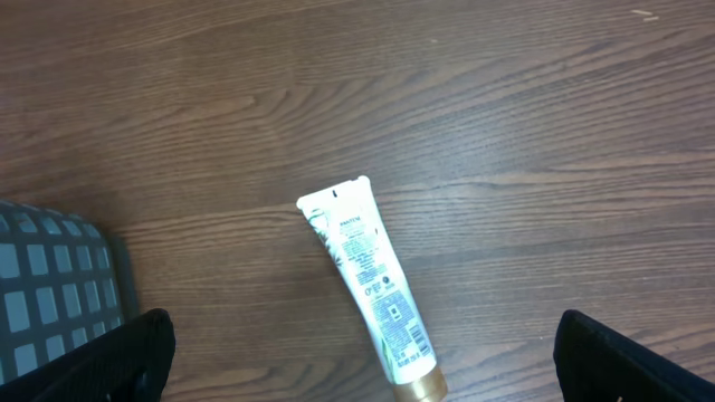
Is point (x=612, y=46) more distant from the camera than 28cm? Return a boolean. true
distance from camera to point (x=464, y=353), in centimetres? 35.2cm
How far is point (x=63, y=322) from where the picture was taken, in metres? 0.272m
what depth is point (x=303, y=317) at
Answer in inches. 14.5in
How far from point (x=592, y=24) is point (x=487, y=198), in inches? 8.4in
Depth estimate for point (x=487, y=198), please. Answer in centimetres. 36.3cm
